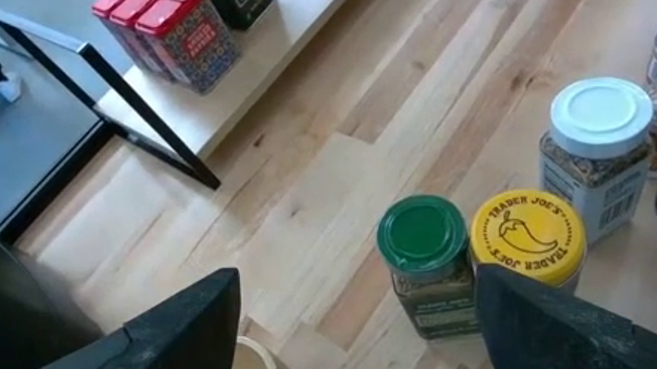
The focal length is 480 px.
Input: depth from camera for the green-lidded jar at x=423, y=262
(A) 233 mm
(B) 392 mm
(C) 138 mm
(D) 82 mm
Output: A
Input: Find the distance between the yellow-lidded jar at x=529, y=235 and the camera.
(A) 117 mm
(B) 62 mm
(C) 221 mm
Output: C
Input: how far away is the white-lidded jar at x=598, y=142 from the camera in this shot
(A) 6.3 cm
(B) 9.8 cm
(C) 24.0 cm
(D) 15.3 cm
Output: C
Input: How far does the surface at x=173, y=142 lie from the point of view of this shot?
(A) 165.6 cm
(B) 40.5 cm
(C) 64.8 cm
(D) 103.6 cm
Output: B
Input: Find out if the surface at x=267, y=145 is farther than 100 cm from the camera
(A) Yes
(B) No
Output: B
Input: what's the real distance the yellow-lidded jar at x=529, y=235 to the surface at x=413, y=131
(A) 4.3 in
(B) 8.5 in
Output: B
